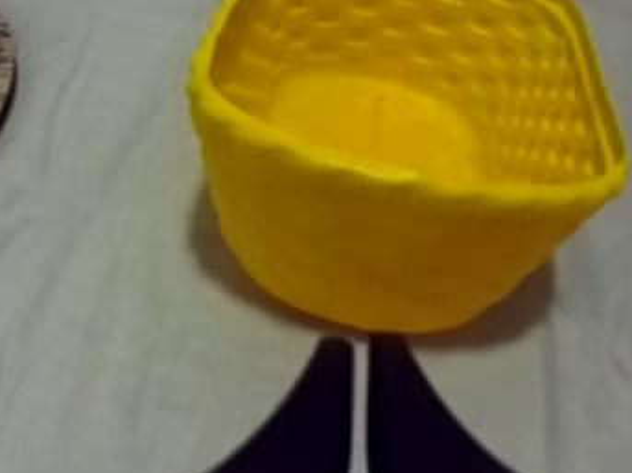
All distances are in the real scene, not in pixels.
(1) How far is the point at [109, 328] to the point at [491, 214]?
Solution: about 169 millimetres
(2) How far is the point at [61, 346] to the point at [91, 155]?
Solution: about 119 millimetres
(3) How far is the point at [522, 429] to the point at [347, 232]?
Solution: about 125 millimetres
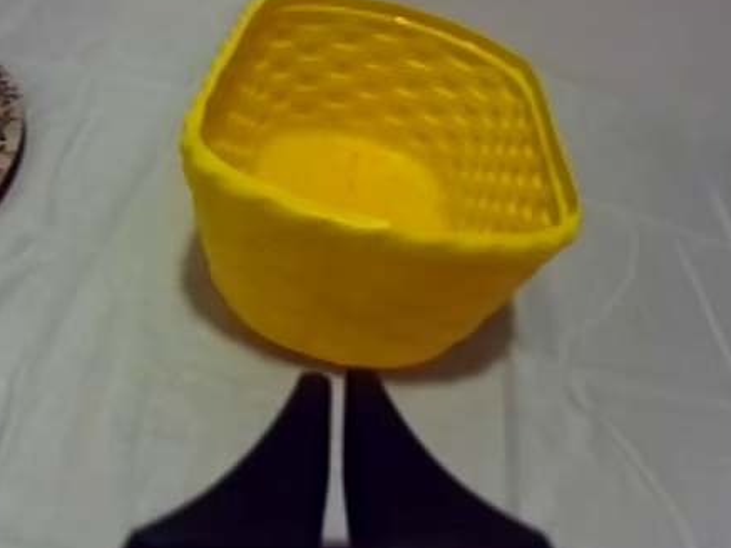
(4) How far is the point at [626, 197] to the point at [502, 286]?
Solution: about 284 millimetres
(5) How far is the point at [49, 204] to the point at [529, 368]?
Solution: about 291 millimetres
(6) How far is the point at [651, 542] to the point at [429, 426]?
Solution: about 134 millimetres
